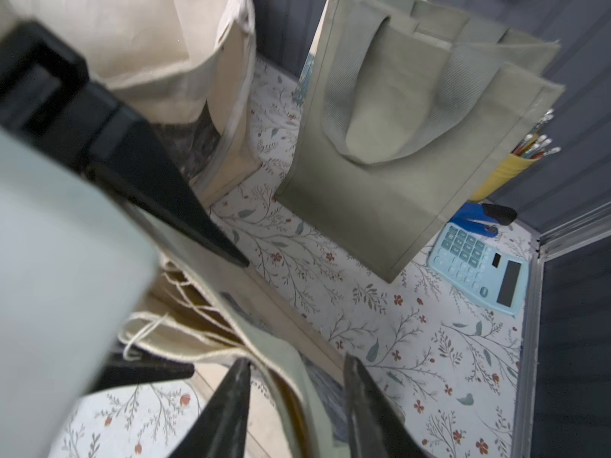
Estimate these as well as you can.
Q: So is the bag near 429,92 left of the fingers, or right of them?
A: right
Q: Going 10cm along the direction the fingers point: short of the bag near 429,92 still? True or false?
A: true
